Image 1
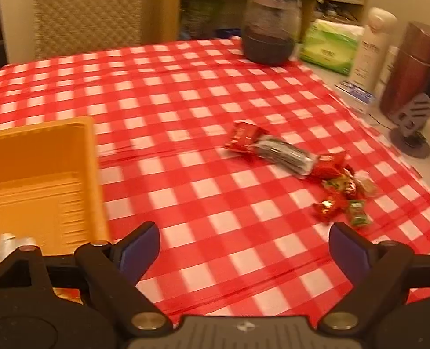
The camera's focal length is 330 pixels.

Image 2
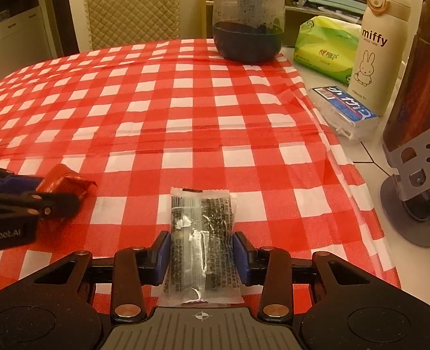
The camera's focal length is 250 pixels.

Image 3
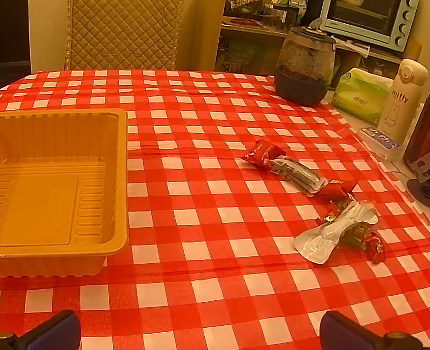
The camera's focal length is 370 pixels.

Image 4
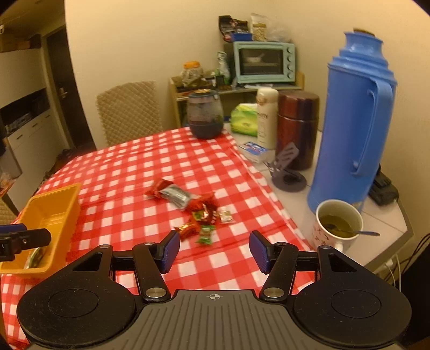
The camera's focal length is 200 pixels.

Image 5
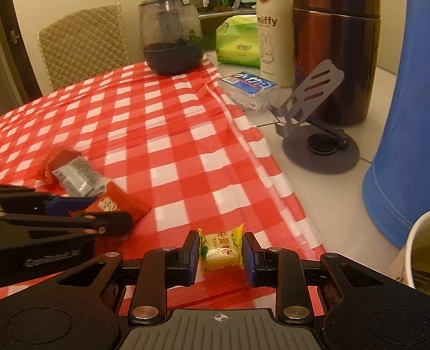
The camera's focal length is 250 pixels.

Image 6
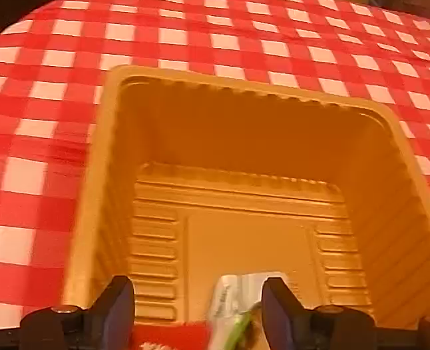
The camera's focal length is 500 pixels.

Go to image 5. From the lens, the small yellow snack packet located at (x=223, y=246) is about 5.3 inches away.
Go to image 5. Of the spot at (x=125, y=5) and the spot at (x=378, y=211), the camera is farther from the spot at (x=125, y=5).
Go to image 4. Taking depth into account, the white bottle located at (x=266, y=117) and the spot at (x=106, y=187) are 19.9 inches apart.
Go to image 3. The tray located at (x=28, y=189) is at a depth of 17.0 inches.
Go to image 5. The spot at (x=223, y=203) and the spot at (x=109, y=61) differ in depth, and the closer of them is the spot at (x=223, y=203).
